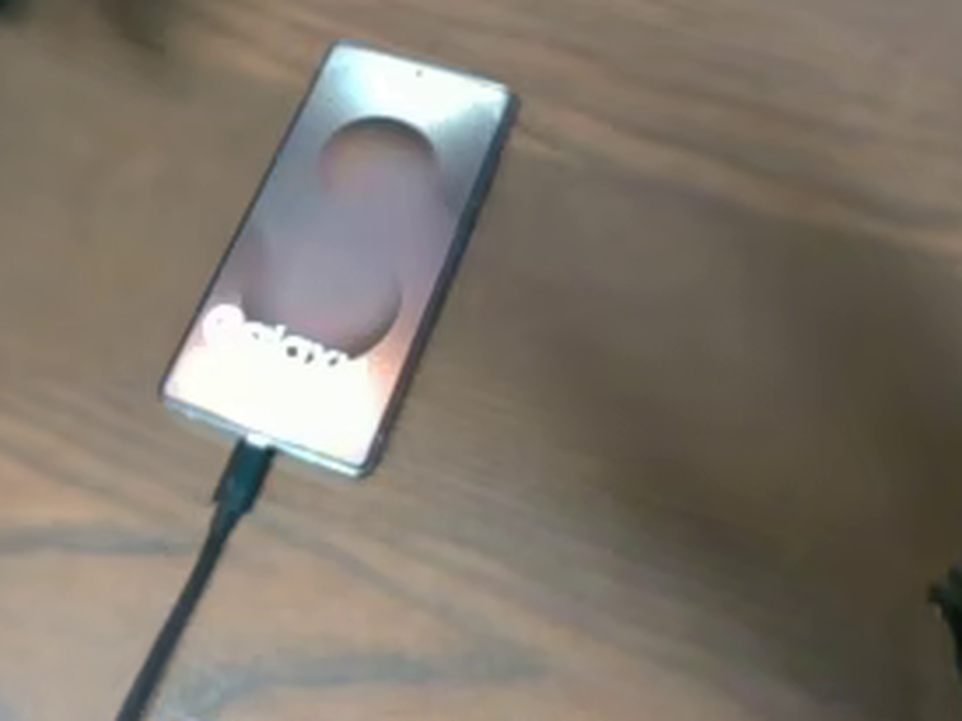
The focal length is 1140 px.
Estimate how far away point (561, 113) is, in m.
0.452
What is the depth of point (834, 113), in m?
0.450
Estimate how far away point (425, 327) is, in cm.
40.6
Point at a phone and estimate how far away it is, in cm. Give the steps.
Pixel: (299, 348)
Endpoints: (249, 210), (443, 291)
Span in the image = √((443 − 249)² + (291 − 210)²) = 210 px
True span ≈ 7.9 cm
Depth = focal length × true span ÷ span in the image = 1140 × 7.9 ÷ 210 = 42.9 cm
